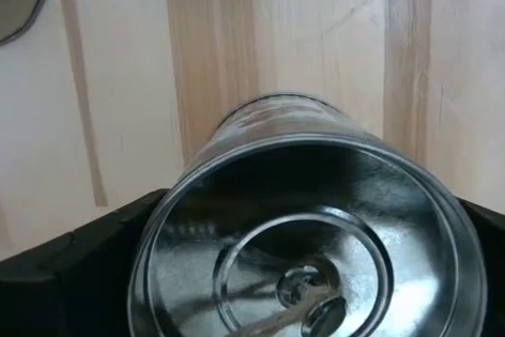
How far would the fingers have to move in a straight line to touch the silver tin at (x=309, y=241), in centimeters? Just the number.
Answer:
3.2
